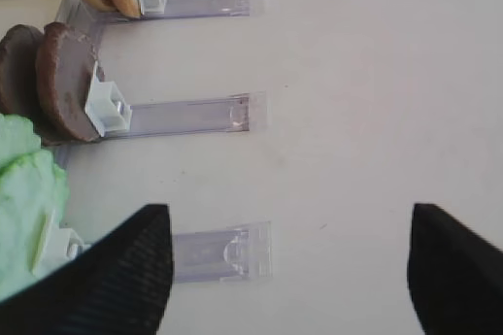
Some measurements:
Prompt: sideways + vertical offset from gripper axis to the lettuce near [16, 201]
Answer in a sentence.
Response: The in-plane displacement from the gripper axis to the lettuce near [16, 201] amounts to 15.2 centimeters to the left and 6.4 centimeters down.

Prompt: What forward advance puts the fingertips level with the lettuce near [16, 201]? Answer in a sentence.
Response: Only counting the approach direction, the lettuce near [16, 201] is forward of the fingertip plane by 13.2 centimeters.

